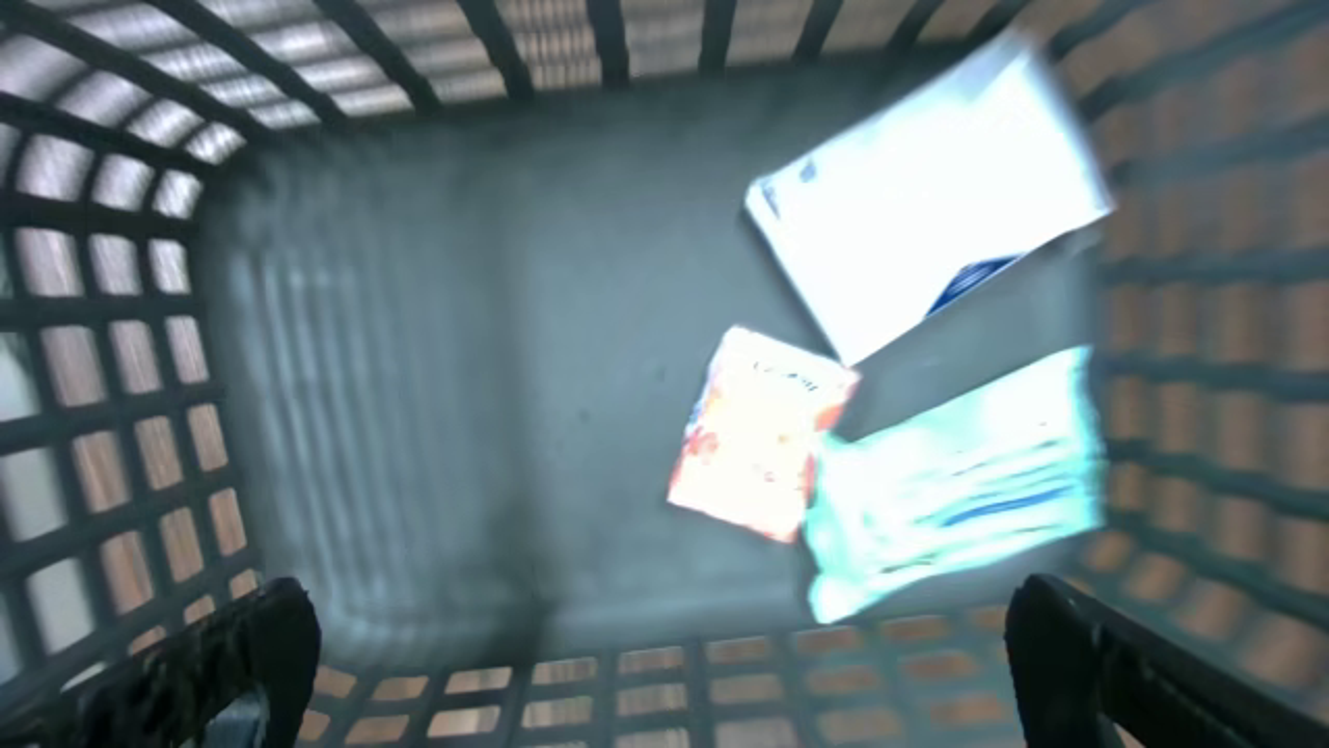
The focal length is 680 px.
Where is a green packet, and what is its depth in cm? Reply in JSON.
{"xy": [966, 487], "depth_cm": 25.4}
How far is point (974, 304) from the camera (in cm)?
26.9
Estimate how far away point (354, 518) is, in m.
0.29
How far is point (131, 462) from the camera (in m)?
0.23
